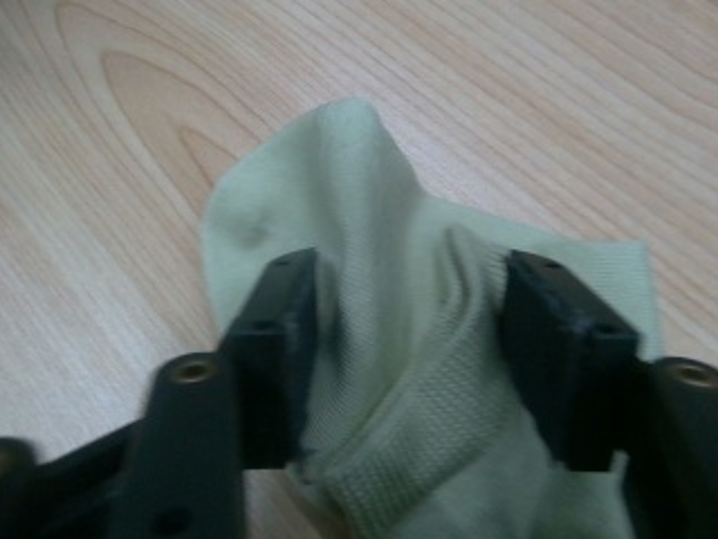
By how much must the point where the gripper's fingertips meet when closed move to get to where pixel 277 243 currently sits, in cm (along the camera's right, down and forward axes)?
(-2.6, -1.2, -1.4)

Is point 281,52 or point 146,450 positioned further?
point 281,52

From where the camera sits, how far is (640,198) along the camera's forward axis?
0.13 meters

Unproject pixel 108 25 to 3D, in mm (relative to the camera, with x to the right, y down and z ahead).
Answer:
(-77, -75, 150)

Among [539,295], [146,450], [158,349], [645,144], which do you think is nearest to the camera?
[146,450]

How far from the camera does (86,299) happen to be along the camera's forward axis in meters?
0.11

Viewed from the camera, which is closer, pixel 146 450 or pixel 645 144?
pixel 146 450

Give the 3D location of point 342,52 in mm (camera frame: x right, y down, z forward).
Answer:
(-5, -66, 148)

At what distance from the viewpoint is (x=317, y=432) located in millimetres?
84

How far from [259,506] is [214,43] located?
13.0 centimetres

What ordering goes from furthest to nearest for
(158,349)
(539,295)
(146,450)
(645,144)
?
(645,144), (158,349), (539,295), (146,450)

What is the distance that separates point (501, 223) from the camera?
0.387 feet

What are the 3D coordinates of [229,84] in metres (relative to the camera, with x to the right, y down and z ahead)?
(-0.038, -0.054, 0.142)

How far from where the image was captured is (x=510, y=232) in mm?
111

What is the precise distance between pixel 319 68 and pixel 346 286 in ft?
0.28

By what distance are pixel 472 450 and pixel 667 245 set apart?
0.08 meters

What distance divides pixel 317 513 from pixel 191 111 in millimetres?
109

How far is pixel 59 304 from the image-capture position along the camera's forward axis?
0.371 feet

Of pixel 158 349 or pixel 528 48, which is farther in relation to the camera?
pixel 528 48

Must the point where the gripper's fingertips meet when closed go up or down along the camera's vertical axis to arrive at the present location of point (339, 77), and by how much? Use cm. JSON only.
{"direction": "up", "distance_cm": 6.3}

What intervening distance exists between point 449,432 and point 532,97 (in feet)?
0.34

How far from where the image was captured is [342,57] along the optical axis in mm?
147

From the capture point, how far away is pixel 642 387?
6.4cm

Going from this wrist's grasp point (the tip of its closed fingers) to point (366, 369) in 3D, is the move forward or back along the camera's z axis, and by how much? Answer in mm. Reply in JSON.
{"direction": "back", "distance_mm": 25}

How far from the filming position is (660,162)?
134mm

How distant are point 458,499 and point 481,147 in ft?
0.30

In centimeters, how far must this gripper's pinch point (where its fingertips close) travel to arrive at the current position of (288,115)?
6.3
